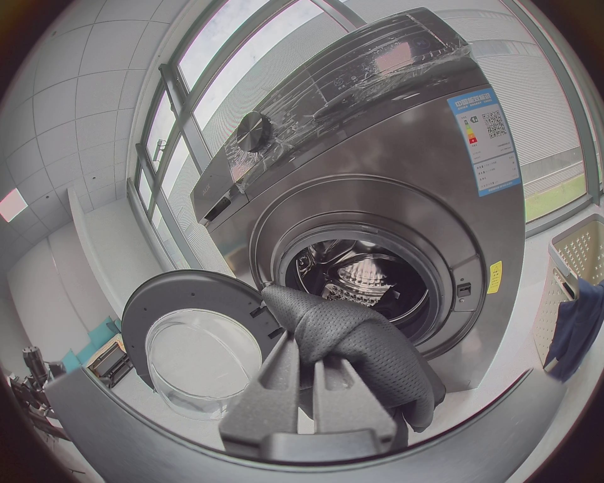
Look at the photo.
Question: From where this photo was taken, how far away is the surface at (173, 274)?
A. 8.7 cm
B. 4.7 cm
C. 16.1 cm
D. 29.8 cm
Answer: D

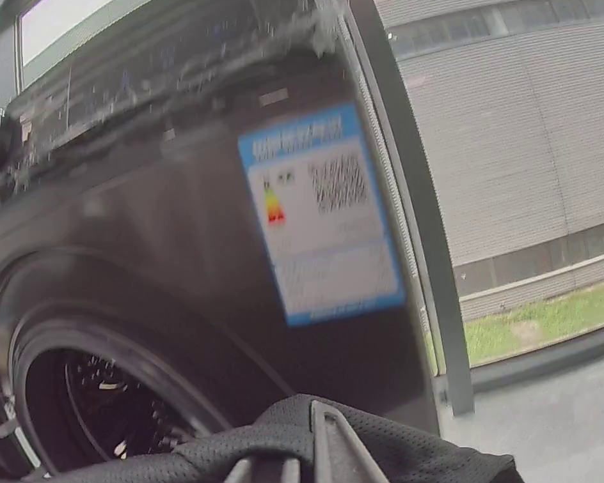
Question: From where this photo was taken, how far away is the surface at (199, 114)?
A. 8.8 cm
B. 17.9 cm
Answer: B

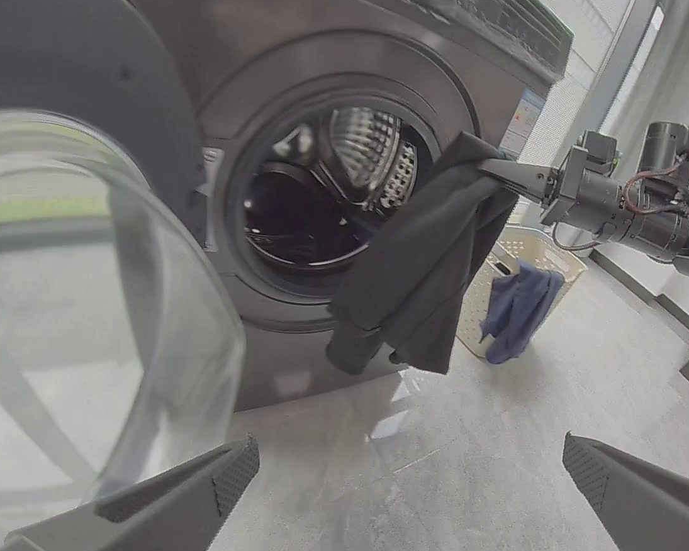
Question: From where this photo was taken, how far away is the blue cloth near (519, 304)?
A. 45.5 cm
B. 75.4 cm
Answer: B

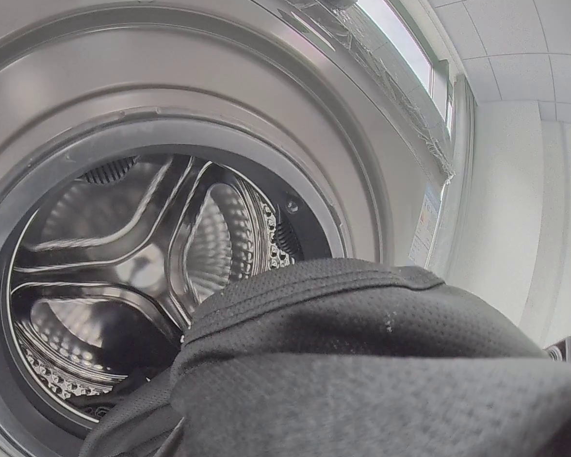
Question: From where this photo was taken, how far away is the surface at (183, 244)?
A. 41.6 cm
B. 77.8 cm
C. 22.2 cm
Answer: A

